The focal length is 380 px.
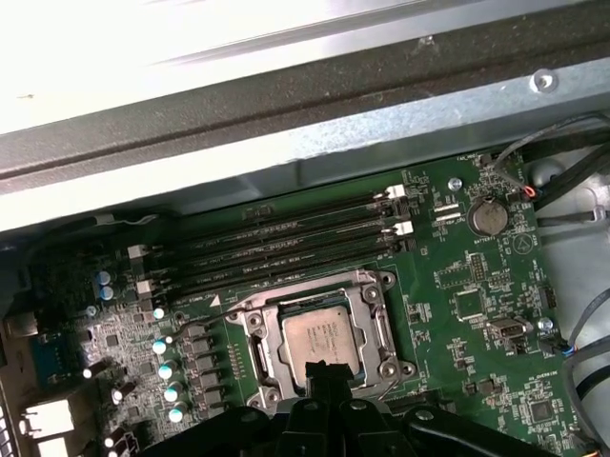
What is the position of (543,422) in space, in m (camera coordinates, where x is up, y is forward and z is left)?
(-0.115, 0.227, -0.145)

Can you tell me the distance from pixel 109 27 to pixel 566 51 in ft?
0.876

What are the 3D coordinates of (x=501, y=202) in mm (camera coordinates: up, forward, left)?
(18, 219, -115)

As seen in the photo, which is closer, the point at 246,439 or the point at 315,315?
the point at 246,439

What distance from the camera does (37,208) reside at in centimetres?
7.7

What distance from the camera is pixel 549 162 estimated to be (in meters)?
0.239

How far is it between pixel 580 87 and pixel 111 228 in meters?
0.214

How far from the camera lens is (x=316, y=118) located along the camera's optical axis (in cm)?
7.6

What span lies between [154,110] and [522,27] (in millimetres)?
74

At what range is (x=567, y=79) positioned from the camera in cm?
7.5

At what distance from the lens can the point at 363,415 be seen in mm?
103

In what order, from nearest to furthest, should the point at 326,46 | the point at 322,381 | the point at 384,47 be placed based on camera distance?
the point at 384,47 → the point at 322,381 → the point at 326,46

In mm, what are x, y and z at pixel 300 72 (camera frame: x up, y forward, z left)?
(32, 74, 1)

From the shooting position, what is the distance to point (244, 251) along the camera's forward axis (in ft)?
0.732

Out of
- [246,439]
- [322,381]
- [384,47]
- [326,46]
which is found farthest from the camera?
[326,46]

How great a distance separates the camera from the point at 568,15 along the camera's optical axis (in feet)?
0.243

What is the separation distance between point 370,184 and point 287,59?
0.334 ft

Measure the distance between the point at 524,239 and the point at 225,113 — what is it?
0.214 m

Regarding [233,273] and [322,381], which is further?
[233,273]

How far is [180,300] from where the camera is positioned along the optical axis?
0.735 feet

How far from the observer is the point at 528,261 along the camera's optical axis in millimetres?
226

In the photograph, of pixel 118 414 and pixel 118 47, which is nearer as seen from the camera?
pixel 118 414

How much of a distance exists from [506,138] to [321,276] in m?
0.127
